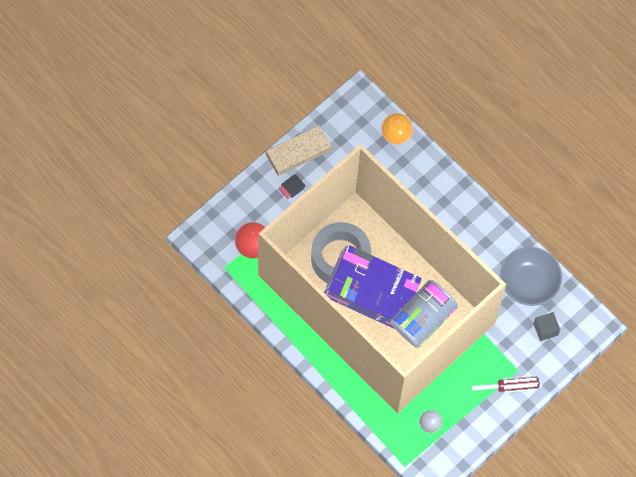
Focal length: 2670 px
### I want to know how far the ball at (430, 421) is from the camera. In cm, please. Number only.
495

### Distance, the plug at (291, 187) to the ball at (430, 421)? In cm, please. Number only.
54

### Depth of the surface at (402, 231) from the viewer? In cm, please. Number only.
509

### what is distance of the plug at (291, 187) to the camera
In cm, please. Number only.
514

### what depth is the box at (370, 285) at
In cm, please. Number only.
497

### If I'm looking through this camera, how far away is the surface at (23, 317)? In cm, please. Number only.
574

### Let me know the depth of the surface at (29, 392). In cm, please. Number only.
568

